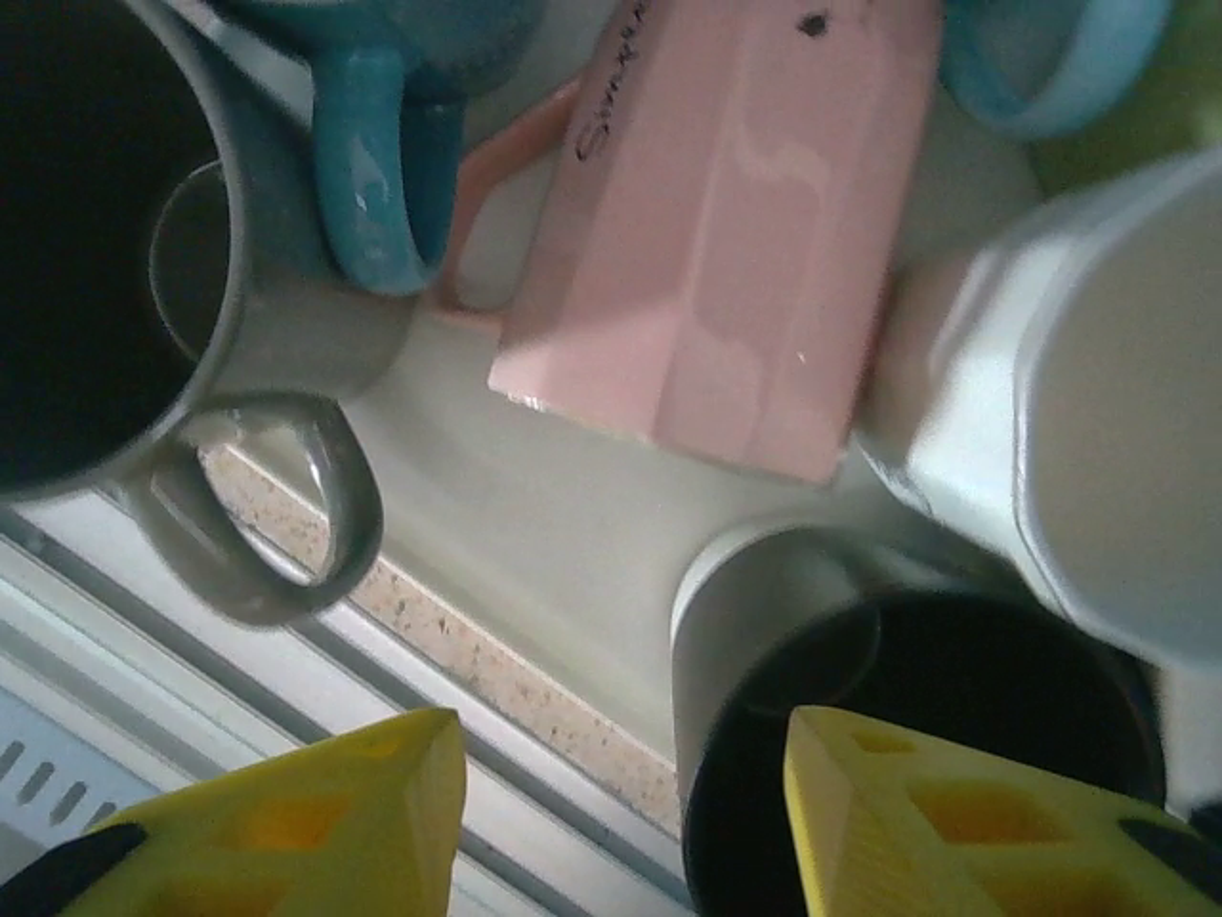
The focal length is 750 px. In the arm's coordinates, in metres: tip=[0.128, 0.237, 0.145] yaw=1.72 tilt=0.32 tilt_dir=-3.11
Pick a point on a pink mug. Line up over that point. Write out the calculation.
Pink mug: at (736, 230)
Going straight down, the gripper lands at: (605, 520)
Offset right in the image ≈ 0.023 m
Offset up in the image ≈ 0.069 m
Image right, in the arm's axes = (cos(yaw), sin(yaw)) = (cos(1.72), sin(1.72)) = (-0.149, 0.989)
Image up, in the arm's axes = (-sin(yaw), cos(yaw)) = (-0.989, -0.149)
Move = offset right × image right + offset up × image up = 0.023 × (-0.149, 0.989) + 0.069 × (-0.989, -0.149) = (-0.072, 0.012) m
Goal = tip + move = (0.128, 0.237) + (-0.072, 0.012) = (0.056, 0.249) m
Distance to move = √((-0.072)² + 0.012²) = 0.073 m
Already lined up (within 0.02 m)? 0.073 ≥ 0.02, so no
